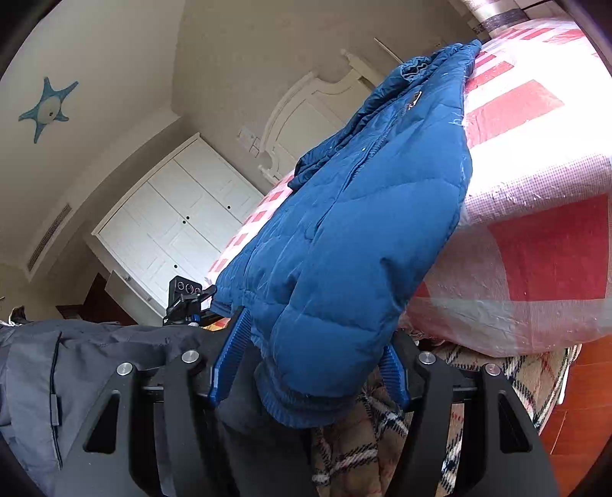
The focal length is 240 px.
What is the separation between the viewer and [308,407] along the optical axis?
99 mm

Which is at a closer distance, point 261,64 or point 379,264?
point 379,264

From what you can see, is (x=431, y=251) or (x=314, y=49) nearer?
(x=431, y=251)

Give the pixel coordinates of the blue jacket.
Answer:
(343, 229)

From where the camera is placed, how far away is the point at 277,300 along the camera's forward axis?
0.116 metres

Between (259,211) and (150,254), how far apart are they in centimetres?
181.2

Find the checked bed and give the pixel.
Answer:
[535,172]

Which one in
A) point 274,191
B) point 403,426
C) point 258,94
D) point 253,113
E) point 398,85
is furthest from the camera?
point 253,113

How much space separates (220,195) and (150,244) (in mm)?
953

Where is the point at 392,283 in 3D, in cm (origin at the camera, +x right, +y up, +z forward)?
(2.9, -1.1, 7.7)

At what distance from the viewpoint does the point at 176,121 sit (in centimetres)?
227.7

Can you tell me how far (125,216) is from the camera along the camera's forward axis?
190.2cm

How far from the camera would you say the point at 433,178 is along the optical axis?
76mm

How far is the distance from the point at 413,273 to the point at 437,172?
0.039 meters

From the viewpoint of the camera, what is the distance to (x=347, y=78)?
1.094 meters

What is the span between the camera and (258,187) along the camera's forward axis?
8.665ft

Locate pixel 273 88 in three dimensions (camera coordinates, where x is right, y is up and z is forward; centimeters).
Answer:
(-26.1, 122.2, 144.1)

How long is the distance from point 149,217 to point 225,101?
1393 mm

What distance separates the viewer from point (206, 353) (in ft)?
0.254
